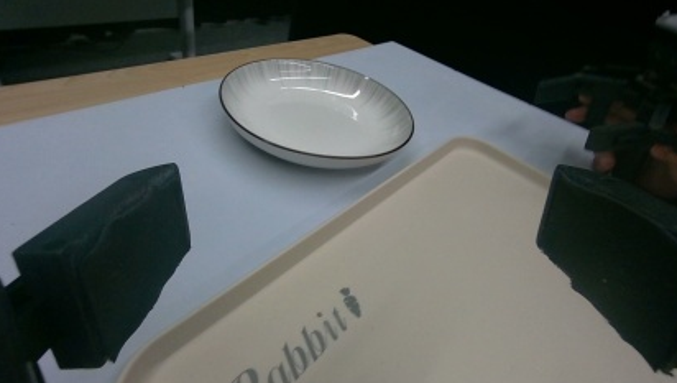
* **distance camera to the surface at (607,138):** 30.3cm
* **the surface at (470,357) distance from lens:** 20.4cm
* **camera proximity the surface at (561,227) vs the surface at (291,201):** The surface at (561,227)
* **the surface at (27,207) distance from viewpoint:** 21.8cm
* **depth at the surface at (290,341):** 18.8cm
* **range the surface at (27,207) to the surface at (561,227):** 27.8cm
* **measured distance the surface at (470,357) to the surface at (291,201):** 15.8cm
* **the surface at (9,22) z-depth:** 135.9cm
